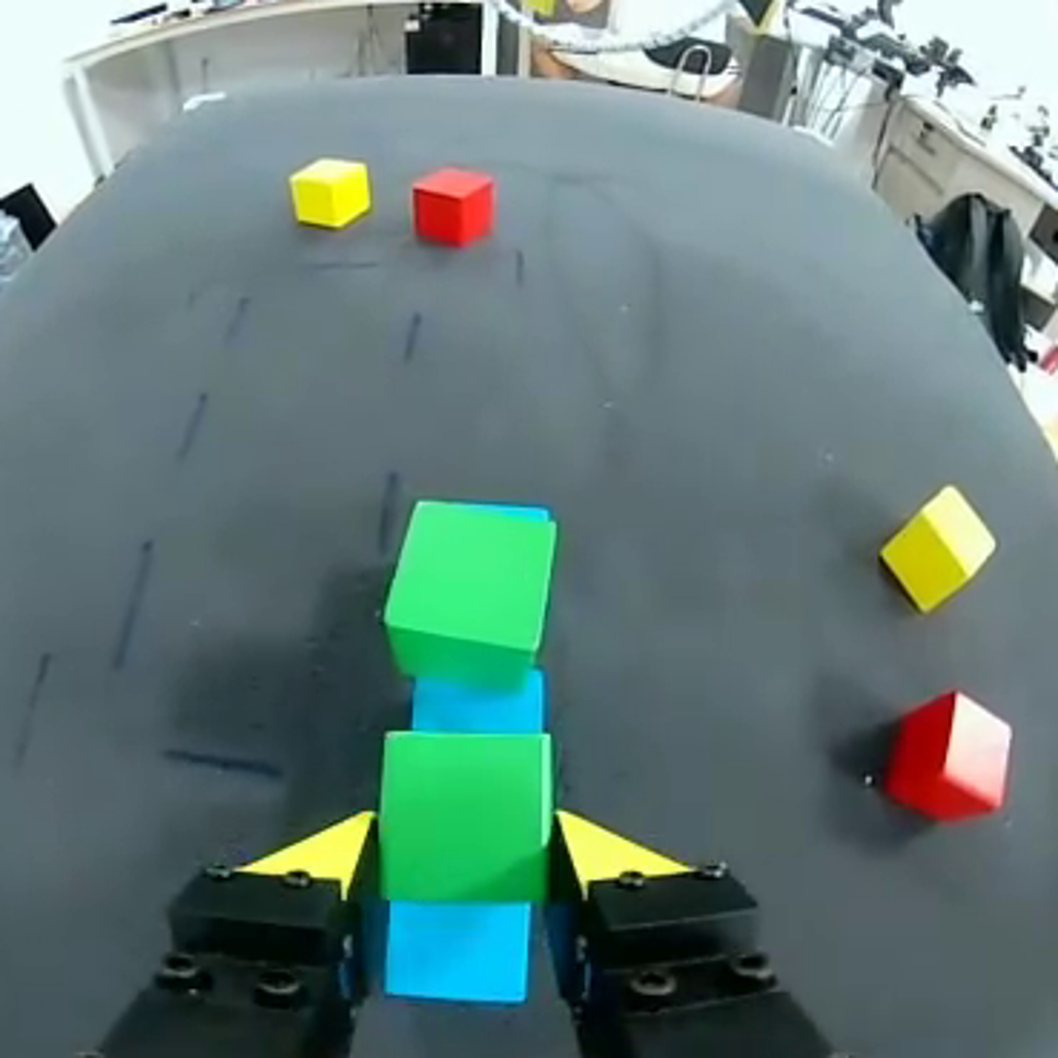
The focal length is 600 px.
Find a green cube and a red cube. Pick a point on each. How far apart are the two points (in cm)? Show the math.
Green cube: at (465, 795), depth ≈ 9.6 cm
Red cube: at (451, 199), depth ≈ 24.9 cm
Difference in the image plane ≈ 22.4 cm
Depth difference = 24.9 − 9.6 = 15.3 cm
Total distance = √(difference in the image plane² + depth difference²) = √(22.4² + 15.3²) = 27.1 cm
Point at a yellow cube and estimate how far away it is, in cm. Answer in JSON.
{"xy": [941, 549], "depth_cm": 16.4}
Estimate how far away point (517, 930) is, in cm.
11.5
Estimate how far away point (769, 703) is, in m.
0.17
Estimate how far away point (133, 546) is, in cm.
19.3
